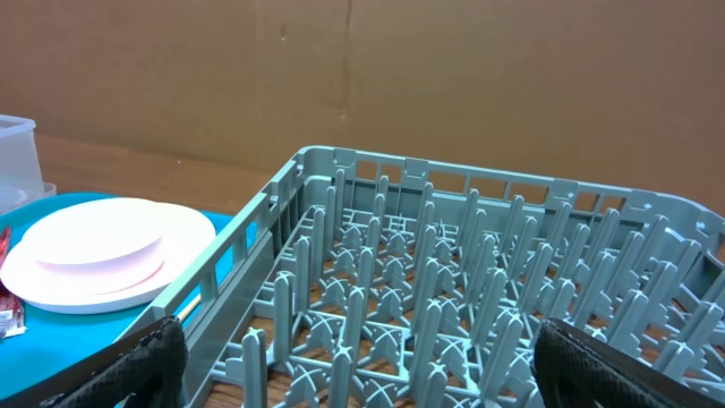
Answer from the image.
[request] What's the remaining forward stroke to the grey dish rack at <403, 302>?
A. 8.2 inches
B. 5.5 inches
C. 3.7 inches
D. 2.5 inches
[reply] A
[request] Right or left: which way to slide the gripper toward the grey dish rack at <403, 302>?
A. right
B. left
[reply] A
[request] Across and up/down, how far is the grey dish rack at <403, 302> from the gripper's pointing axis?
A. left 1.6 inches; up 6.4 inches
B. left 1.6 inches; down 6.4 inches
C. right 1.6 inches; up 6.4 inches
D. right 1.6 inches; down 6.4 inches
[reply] D
